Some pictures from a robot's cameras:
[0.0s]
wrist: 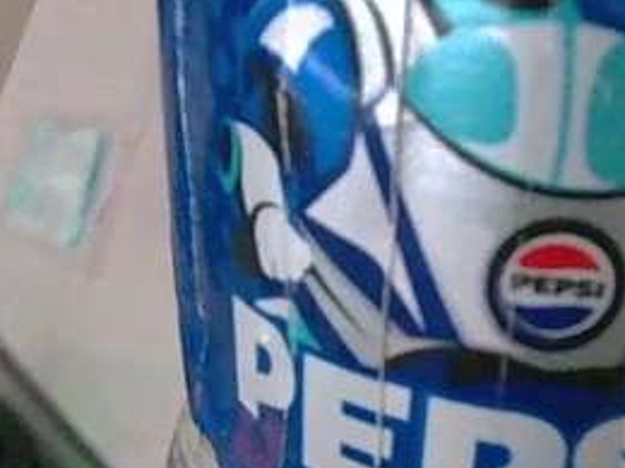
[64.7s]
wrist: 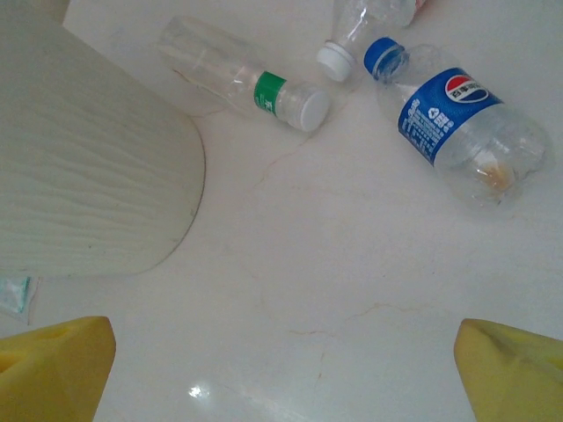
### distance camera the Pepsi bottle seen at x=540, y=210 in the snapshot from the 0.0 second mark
51 millimetres.

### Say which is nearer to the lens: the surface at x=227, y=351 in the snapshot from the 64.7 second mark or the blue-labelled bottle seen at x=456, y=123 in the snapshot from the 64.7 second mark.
The blue-labelled bottle seen at x=456, y=123 in the snapshot from the 64.7 second mark.

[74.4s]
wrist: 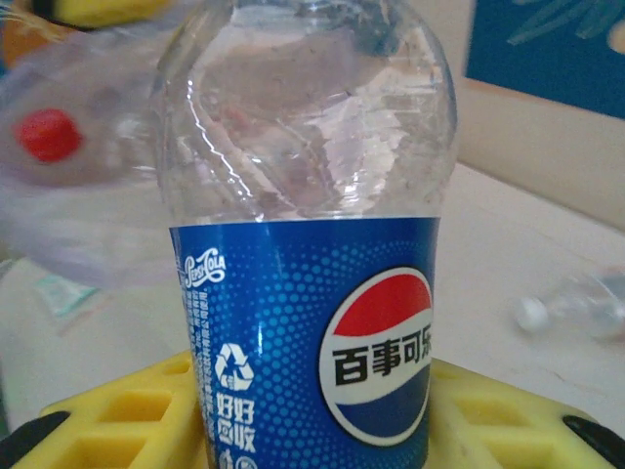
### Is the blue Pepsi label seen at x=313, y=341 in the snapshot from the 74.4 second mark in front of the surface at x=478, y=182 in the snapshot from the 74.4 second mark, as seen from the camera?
Yes.

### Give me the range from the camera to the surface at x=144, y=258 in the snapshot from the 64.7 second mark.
367 millimetres.

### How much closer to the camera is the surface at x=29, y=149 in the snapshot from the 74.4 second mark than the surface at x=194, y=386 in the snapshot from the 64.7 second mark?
130 millimetres.

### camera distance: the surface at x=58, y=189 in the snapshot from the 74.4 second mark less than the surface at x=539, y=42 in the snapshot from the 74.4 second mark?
Yes.

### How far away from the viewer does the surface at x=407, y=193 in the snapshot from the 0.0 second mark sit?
53 millimetres.

